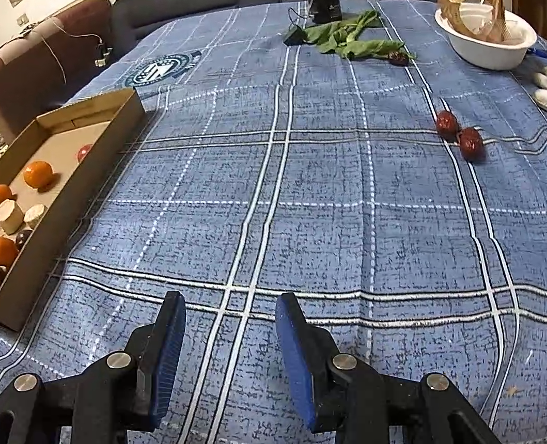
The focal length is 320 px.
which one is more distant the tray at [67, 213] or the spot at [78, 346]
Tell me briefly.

The tray at [67, 213] is farther.

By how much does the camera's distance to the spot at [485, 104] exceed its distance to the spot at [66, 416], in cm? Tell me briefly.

The spot at [485, 104] is 20.1 cm farther back.

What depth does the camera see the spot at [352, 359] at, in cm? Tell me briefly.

Its depth is about 8.1 cm.

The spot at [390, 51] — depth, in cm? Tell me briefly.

About 34.7 cm.

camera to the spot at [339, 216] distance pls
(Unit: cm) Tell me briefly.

20.8 cm or so.

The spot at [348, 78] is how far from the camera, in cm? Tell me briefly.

Depth: 32.2 cm.

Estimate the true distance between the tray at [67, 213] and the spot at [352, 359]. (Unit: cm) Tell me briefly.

Somewhere around 25.5 cm.

